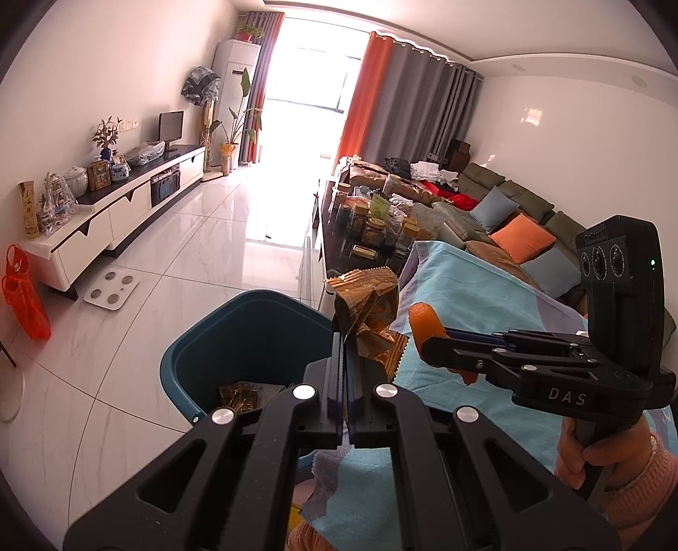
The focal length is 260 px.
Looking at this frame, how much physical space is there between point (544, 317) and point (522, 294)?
6.6 centimetres

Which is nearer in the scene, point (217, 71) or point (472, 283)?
point (472, 283)

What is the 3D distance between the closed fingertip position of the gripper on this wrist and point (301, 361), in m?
0.217

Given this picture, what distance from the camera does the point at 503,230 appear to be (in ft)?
6.240

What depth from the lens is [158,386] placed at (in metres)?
0.706

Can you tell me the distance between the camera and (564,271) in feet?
4.341

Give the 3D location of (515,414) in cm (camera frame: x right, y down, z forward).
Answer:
(17.6, 14.4, 19.2)

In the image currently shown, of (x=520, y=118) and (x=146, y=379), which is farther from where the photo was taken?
(x=520, y=118)

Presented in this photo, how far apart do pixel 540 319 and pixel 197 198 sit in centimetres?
255.4

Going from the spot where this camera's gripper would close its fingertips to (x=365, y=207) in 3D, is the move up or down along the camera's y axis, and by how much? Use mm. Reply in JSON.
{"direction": "up", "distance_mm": 321}

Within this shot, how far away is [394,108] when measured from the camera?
3204 mm

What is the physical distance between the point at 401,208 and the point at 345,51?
325.4 centimetres

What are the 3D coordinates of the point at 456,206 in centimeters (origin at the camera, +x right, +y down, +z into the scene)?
(119.0, -69.5, 247.6)

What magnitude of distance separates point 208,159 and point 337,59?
7.610ft

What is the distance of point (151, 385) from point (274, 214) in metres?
1.754

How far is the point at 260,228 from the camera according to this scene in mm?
1913

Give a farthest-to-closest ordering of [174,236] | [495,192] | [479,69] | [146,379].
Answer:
[479,69]
[495,192]
[174,236]
[146,379]

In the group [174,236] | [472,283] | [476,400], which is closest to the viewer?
[476,400]

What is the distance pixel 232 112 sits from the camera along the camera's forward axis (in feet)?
8.455

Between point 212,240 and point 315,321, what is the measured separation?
157.1 centimetres

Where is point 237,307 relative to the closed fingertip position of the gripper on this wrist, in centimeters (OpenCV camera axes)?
(-12.6, 0.6, 16.4)

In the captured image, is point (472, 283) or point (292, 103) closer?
point (472, 283)

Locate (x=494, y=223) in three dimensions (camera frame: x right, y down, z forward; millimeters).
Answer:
(1384, -450, 2045)

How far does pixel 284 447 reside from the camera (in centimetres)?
5.3

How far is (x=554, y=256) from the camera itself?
1439mm

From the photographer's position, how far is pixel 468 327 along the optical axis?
30.5cm

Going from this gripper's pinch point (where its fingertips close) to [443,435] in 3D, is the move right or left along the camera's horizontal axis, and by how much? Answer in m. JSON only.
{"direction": "right", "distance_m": 0.030}
